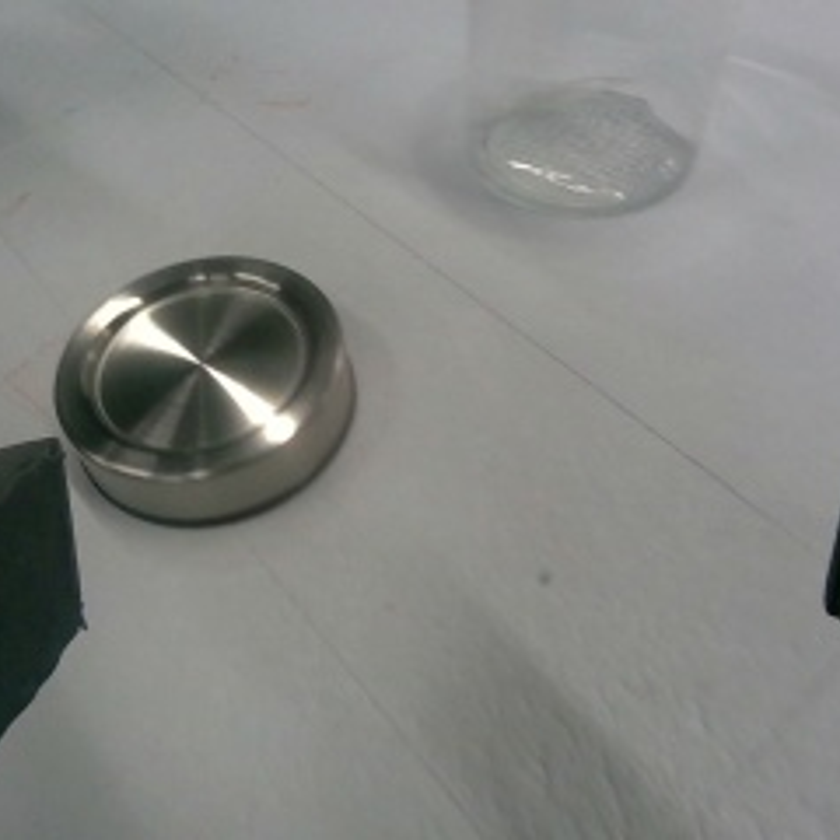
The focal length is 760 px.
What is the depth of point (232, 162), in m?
0.266
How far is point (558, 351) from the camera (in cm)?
20.5
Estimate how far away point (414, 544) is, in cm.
17.4
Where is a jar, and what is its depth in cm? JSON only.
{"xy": [586, 120], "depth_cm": 26.6}
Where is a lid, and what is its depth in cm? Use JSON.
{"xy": [208, 383], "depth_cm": 18.4}
